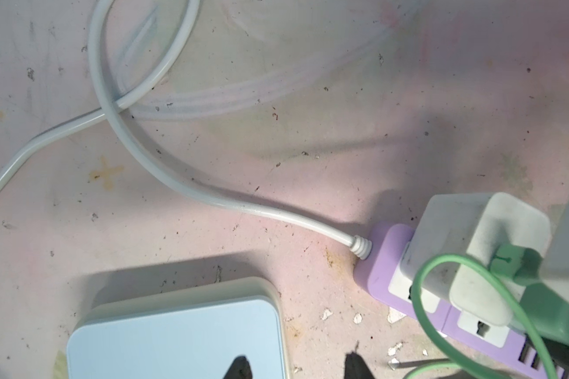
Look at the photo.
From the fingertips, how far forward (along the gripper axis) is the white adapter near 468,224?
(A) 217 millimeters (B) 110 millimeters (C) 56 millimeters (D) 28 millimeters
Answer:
(C)
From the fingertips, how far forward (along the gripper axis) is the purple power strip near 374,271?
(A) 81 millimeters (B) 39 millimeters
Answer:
(A)
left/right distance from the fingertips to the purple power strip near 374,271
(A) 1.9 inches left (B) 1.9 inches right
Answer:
(B)
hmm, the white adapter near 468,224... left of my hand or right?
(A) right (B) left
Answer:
(A)
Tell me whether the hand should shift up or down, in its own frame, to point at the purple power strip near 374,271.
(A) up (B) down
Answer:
(B)
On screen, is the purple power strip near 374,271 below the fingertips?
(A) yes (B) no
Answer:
(B)
